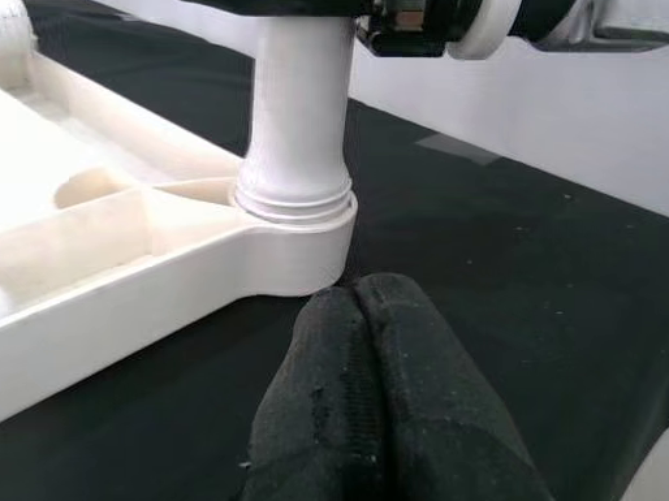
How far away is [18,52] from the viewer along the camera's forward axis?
1.202 ft

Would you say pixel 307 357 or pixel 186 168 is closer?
pixel 307 357

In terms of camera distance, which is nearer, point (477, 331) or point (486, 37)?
point (486, 37)

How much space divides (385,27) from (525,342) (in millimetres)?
147

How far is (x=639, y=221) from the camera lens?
354 millimetres

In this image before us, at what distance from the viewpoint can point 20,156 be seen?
29.6cm

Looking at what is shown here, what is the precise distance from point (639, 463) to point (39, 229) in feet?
0.830

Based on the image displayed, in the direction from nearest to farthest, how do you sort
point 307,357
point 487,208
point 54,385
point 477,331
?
1. point 307,357
2. point 54,385
3. point 477,331
4. point 487,208

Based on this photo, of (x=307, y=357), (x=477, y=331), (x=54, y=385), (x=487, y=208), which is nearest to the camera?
(x=307, y=357)

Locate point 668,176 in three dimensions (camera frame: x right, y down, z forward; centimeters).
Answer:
(22.1, -4.9, 35.6)

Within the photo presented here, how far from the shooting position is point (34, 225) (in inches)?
8.19

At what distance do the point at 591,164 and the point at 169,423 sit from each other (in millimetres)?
338

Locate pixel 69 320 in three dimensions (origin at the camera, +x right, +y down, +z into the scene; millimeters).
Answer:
(-91, 24, 179)

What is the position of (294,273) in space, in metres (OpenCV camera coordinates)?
(-0.018, 0.011, 0.229)

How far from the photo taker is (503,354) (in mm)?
231

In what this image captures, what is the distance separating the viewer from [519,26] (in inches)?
7.58

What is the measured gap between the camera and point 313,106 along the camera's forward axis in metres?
0.200

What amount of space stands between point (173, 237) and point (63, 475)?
4.16 inches

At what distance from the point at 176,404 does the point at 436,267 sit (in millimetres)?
151

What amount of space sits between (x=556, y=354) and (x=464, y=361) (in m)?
0.185

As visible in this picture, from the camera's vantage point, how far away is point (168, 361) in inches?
7.89

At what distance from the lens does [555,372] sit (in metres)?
0.225

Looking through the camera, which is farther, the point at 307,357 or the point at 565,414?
the point at 565,414
